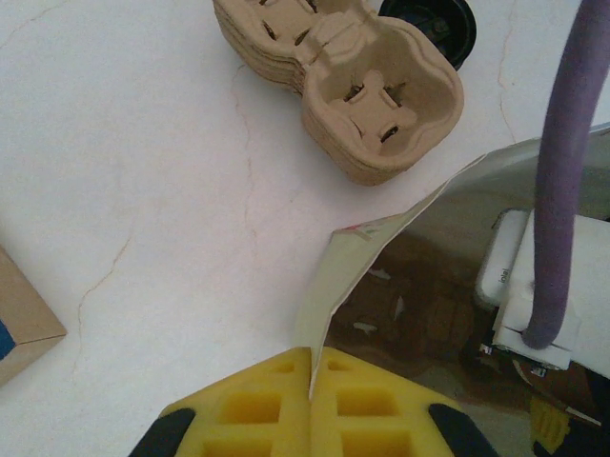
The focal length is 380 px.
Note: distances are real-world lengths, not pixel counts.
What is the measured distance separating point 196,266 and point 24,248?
0.147 meters

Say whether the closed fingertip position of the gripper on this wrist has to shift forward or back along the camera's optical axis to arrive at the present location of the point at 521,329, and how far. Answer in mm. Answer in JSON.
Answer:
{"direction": "forward", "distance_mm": 24}

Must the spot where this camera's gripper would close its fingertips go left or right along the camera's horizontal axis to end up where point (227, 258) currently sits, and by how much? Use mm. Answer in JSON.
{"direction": "left", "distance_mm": 70}

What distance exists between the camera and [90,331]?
31.1 centimetres

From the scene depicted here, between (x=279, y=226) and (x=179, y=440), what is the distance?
282 millimetres

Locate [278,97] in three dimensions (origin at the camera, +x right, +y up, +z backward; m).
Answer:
(-0.025, 0.124, -0.355)

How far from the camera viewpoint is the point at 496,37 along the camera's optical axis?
38.1cm

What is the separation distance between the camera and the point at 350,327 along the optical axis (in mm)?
313

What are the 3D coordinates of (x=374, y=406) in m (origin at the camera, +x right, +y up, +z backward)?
(0.013, -0.034, -0.072)

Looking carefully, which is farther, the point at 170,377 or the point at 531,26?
the point at 531,26

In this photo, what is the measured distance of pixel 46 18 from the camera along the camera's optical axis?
35.1cm

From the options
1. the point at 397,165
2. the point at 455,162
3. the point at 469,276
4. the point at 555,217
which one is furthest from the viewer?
the point at 455,162

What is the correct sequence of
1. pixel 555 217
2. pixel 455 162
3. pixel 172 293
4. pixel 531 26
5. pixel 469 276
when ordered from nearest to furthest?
pixel 555 217 < pixel 469 276 < pixel 172 293 < pixel 455 162 < pixel 531 26

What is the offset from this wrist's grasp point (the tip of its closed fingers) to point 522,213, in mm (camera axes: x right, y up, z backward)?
(82, 40, -49)

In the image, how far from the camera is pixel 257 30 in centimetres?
26.9

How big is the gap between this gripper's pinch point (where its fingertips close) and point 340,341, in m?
0.221

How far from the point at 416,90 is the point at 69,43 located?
32.1cm

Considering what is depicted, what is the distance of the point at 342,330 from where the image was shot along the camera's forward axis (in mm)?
312

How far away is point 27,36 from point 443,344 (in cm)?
45.9

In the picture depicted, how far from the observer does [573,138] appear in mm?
64

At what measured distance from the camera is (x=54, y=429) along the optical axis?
298 mm

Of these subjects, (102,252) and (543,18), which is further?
(543,18)

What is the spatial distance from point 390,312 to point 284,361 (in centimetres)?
24.4

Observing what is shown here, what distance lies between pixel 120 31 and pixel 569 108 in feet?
1.322

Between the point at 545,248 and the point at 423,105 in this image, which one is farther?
the point at 423,105

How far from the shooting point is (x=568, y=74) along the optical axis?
0.061m

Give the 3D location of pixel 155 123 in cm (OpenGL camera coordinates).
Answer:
(-13.8, 9.6, -34.3)
